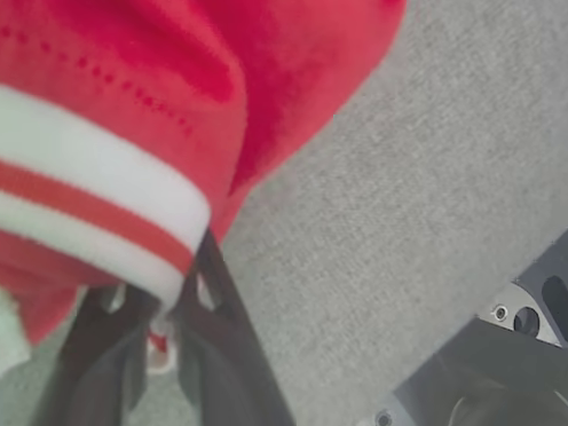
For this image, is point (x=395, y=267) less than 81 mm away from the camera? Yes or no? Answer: No.
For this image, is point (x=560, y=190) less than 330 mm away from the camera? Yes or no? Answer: Yes.
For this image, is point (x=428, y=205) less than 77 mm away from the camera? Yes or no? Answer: No.
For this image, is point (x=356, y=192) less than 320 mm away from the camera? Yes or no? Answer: Yes.
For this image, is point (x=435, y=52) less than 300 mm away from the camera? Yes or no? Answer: Yes.
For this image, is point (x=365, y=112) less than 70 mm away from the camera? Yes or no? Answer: No.
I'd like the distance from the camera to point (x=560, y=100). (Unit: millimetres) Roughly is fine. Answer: 159 mm.
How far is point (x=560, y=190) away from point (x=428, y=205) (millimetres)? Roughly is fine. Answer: 43 mm.
